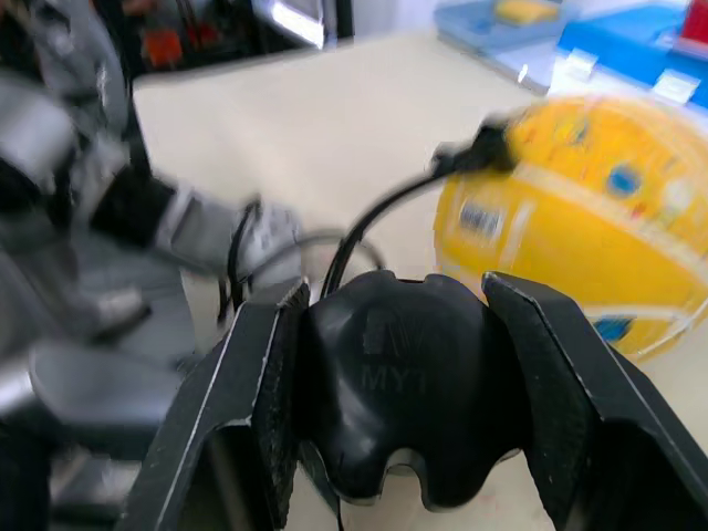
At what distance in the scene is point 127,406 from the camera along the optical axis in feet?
1.371

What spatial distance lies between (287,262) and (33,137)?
0.175m

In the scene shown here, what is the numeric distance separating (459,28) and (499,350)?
2.603 ft

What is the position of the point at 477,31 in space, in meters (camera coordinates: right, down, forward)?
(0.212, -0.404, 0.756)

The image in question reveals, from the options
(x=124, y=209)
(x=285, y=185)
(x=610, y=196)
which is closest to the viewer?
(x=610, y=196)

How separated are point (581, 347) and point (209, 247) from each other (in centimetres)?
28.6

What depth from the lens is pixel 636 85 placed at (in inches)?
19.12

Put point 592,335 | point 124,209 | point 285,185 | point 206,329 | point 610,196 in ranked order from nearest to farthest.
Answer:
point 592,335
point 610,196
point 124,209
point 206,329
point 285,185

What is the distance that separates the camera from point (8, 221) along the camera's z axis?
10.92 inches

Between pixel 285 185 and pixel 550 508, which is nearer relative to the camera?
pixel 550 508

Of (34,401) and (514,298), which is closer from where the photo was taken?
(514,298)

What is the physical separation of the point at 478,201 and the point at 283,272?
13.6 cm

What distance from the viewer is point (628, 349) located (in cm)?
23.6

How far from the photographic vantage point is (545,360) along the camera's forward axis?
0.226 ft

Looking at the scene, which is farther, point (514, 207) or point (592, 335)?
point (514, 207)

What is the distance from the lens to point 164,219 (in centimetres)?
30.0

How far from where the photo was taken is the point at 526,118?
254mm

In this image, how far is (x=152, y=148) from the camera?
56.0 centimetres

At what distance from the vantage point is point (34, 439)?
37.7 centimetres

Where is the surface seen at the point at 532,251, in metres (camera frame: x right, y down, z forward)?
(0.093, -0.005, 0.228)

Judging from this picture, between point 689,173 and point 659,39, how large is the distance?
39.6 cm

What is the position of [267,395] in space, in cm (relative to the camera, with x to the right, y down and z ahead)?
(-1.3, 2.0, 6.5)

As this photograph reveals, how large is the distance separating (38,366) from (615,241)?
1.531 feet
